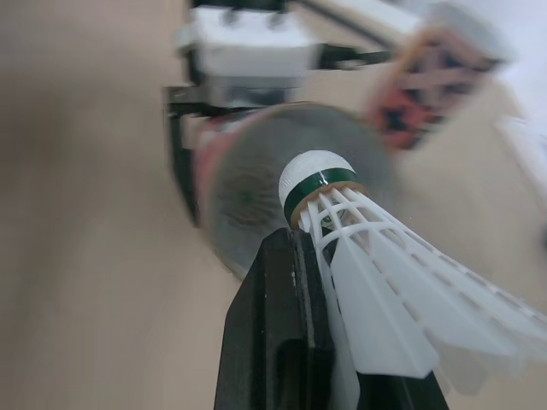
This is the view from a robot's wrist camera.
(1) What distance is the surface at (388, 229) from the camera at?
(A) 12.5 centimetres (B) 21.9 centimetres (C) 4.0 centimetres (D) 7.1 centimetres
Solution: D
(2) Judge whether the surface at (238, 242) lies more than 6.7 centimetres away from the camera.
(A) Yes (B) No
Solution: A
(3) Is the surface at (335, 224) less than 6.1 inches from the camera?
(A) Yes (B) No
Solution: A
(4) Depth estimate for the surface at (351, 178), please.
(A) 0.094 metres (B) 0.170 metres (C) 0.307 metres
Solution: A
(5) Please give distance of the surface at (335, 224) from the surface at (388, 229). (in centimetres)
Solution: 1.1 centimetres
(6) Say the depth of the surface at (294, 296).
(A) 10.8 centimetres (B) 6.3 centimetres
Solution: B
